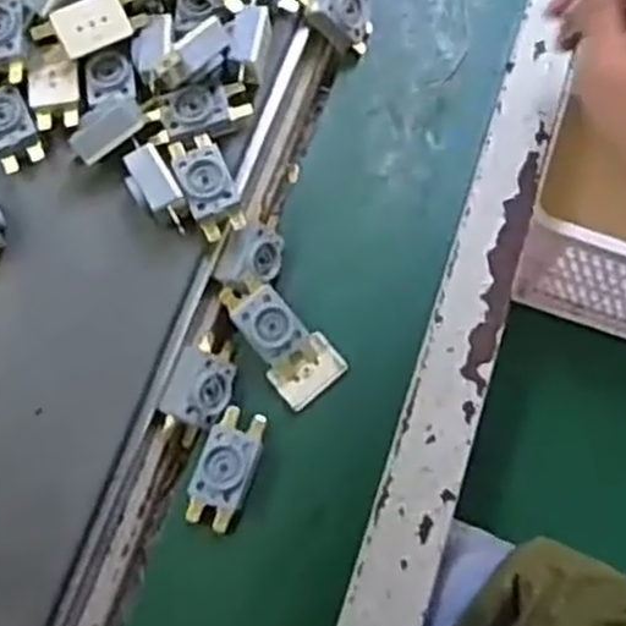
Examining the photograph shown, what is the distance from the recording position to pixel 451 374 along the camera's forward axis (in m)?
0.474

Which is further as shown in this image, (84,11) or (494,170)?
(494,170)

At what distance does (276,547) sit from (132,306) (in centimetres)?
14.5

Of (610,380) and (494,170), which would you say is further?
(610,380)

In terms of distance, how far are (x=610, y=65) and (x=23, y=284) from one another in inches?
12.96

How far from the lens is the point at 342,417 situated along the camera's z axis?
47.1 centimetres

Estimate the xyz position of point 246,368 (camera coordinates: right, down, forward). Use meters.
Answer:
(-0.036, 0.029, 0.480)

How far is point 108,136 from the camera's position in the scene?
0.456 metres

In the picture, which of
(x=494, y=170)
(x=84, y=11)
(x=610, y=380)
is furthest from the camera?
(x=610, y=380)

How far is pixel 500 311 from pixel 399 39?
7.34 inches

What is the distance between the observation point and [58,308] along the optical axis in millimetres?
460

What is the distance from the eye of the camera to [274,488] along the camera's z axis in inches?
18.19

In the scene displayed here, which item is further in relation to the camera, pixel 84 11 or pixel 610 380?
pixel 610 380

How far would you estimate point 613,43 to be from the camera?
0.419 metres

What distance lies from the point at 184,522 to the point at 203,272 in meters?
0.130

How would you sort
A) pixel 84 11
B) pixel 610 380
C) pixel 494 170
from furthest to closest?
pixel 610 380, pixel 494 170, pixel 84 11

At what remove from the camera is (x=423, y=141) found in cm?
51.0

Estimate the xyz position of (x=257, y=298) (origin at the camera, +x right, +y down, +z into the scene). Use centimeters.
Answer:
(-3.0, -0.9, 46.5)

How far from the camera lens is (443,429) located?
0.468 meters

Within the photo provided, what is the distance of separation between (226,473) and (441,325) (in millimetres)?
141

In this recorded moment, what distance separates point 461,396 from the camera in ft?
1.547

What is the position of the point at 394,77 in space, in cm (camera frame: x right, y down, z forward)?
(5.1, -14.8, 52.3)

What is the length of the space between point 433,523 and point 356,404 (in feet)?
0.236
